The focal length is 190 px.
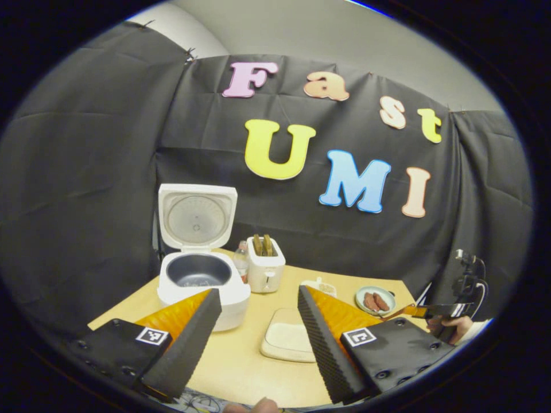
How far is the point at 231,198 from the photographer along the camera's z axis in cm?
59.6

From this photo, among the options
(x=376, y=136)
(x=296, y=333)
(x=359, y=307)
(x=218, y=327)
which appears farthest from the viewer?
(x=376, y=136)

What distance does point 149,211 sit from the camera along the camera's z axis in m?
0.954

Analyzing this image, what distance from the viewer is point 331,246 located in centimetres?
100.1

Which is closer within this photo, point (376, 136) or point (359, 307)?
point (359, 307)

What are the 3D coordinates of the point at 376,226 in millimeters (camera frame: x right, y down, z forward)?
(582, 125, 935)

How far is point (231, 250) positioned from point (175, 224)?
0.550m

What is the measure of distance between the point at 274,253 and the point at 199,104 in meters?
1.039

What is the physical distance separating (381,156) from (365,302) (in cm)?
82.9

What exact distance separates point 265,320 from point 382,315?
0.515 m

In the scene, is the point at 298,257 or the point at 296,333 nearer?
the point at 296,333

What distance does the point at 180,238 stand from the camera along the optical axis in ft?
1.954

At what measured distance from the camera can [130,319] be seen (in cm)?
33.6

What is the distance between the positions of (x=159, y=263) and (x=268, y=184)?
1014 mm

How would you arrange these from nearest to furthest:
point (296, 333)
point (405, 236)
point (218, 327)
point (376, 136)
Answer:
point (218, 327)
point (296, 333)
point (376, 136)
point (405, 236)

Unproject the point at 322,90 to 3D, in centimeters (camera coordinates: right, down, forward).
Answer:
(27.5, -72.8, 80.4)

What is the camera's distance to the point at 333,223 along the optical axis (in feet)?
3.160

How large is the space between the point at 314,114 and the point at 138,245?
133.5cm

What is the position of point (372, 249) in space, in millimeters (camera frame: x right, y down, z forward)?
(592, 292, 974)

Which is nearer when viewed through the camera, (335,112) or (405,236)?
(335,112)

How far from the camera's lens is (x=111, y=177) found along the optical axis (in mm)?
623

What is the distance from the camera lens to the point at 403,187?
2.828 ft

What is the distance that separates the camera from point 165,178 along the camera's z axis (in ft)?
3.187
